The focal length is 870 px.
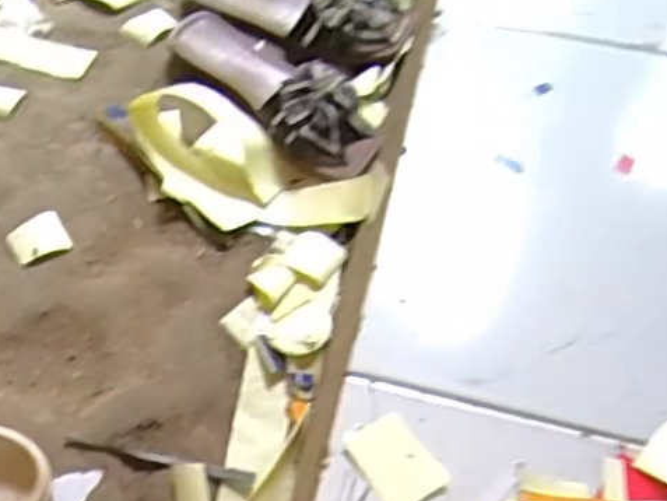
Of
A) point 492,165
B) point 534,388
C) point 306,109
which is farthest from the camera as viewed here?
point 306,109

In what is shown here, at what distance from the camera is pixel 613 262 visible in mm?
662

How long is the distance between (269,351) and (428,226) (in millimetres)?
165

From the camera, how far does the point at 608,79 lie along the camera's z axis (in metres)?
0.79

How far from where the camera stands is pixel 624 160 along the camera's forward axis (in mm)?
732

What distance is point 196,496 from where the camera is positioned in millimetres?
644

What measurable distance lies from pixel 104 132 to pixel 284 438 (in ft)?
1.15

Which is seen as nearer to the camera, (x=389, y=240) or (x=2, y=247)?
(x=389, y=240)

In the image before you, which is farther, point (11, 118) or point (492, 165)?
point (11, 118)

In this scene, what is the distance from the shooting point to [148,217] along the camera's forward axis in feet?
2.57

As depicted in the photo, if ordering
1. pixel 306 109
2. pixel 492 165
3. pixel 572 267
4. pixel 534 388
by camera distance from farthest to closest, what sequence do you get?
pixel 306 109 > pixel 492 165 > pixel 572 267 > pixel 534 388

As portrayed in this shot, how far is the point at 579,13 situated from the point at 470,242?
0.979ft

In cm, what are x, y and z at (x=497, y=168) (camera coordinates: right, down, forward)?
(13.2, -6.6, 72.2)

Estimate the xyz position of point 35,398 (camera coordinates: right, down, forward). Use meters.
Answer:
(-0.233, 0.116, 0.667)

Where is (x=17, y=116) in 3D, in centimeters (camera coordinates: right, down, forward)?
(-30.8, -13.1, 82.9)

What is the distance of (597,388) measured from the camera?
1.973ft

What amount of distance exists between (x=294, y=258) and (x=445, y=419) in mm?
240

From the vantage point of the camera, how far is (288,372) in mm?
706

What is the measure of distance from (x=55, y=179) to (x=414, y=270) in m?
0.35

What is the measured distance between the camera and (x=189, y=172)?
0.82 m

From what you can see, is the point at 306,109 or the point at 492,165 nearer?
the point at 492,165

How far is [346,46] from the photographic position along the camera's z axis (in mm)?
885

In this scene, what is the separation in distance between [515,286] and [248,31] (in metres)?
0.42
